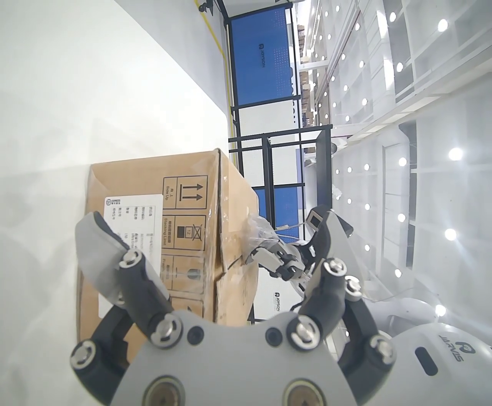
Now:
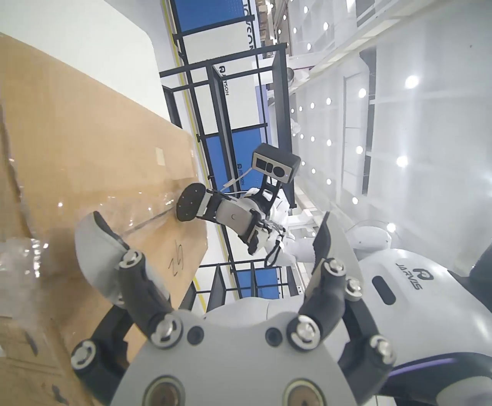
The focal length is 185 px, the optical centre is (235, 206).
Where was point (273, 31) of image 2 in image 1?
[313, 105]
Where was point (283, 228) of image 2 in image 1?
hidden
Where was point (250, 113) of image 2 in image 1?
[290, 173]
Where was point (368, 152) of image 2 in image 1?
[411, 221]
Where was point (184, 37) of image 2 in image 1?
[240, 110]
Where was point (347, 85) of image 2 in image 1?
[386, 154]
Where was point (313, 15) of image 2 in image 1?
[353, 92]
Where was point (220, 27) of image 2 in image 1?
[270, 103]
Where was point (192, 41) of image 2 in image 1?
[246, 113]
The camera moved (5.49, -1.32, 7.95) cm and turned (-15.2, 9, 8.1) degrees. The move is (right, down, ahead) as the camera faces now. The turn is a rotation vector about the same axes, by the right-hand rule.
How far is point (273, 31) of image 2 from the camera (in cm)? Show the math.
Same point in image 1: (313, 105)
Lens distortion: too large to triangulate
Estimated depth ≈ 425.1 cm
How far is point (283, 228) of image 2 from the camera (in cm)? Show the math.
Same point in image 1: hidden, so can't triangulate
Estimated depth ≈ 35.6 cm
